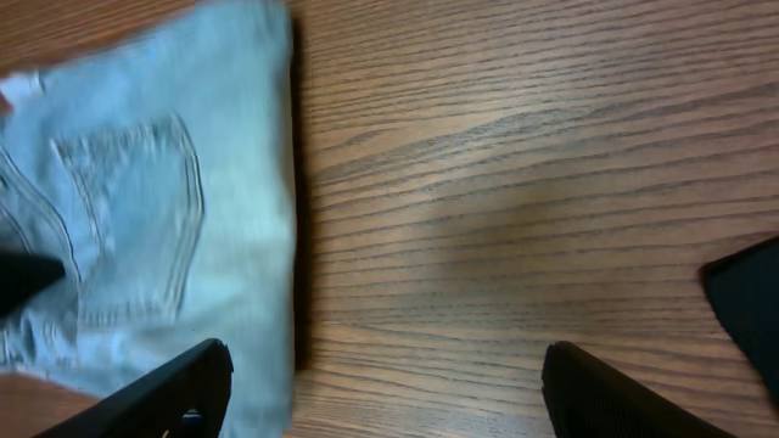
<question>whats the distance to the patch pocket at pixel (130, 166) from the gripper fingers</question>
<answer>10.2 inches.</answer>
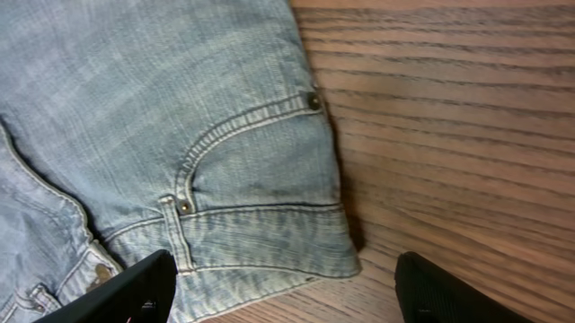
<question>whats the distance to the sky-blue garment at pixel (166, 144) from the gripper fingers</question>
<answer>4.9 inches.</answer>
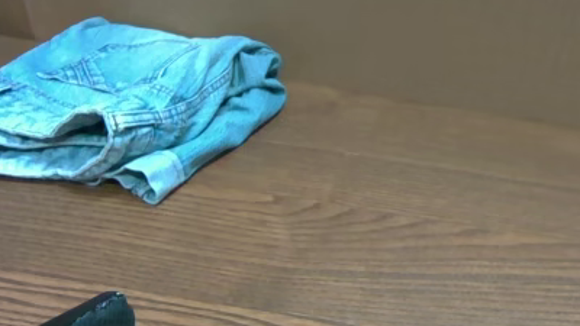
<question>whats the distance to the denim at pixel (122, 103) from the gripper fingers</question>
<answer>12.9 inches.</answer>
